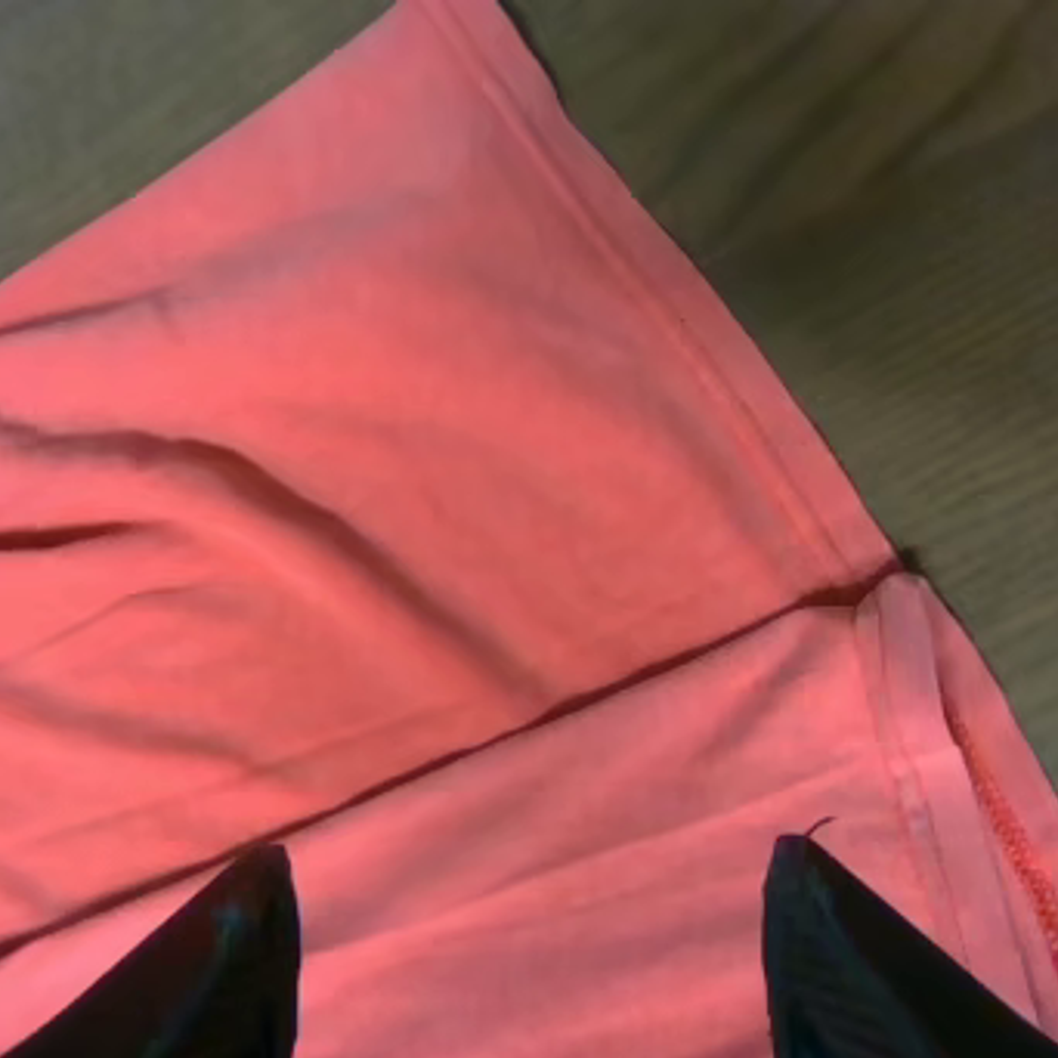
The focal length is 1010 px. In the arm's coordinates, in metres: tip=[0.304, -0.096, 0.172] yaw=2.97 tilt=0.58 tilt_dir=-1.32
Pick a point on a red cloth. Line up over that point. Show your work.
Red cloth: at (341, 493)
Going straight down, the gripper lands at: (701, 749)
Error right in the picture: about -0.107 m
Error up in the picture: about 0.073 m
Picture right, in the arm's axes = (cos(yaw), sin(yaw)) = (cos(2.97), sin(2.97)) = (-0.985, 0.171)
Picture up, in the arm's axes = (-sin(yaw), cos(yaw)) = (-0.171, -0.985)
Move = error right * picture right + error up * picture up = -0.107 * (-0.985, 0.171) + 0.073 * (-0.171, -0.985) = (0.093, -0.090) m
New position = tip + move = (0.304, -0.096) + (0.093, -0.090) = (0.397, -0.186) m
Distance to move = sqrt(0.093^2 + (-0.090)^2) = 0.129 m
Lined up before moving (within 0.02 m)? 0.129 >= 0.02, so no
